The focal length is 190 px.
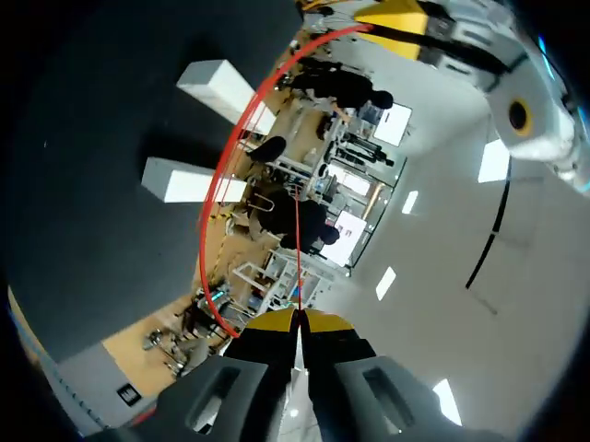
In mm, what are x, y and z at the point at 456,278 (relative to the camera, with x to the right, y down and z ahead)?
(1710, 581, 1547)

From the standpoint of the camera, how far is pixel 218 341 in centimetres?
374.1

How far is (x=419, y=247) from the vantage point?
285.8 centimetres

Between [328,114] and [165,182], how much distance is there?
4.206m

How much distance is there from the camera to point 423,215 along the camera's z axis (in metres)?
3.261

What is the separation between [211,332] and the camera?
2.334 metres

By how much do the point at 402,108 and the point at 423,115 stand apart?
1459mm

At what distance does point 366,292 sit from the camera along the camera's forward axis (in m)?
4.278

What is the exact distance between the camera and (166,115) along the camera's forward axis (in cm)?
28.5

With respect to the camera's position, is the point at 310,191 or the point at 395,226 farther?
the point at 395,226

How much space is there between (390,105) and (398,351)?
2776 mm

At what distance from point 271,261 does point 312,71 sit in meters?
4.411

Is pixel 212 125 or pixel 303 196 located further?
pixel 303 196

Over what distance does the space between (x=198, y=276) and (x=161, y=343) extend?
1.126 metres

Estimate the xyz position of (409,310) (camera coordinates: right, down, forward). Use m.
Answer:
(1.511, 1.177, 2.179)

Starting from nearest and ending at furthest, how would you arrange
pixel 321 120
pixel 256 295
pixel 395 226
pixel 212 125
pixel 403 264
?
pixel 212 125, pixel 403 264, pixel 321 120, pixel 395 226, pixel 256 295

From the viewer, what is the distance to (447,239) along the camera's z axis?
2.084 metres

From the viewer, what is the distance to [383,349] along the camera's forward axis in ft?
7.111

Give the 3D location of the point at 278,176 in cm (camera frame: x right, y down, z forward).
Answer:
(-32.8, -76.4, 295.1)

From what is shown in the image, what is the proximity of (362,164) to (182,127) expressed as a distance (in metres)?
5.239

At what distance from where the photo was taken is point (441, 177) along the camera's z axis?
3002 mm

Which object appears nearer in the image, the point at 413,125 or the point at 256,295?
the point at 413,125

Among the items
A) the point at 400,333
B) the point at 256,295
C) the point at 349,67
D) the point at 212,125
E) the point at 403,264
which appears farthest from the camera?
the point at 256,295
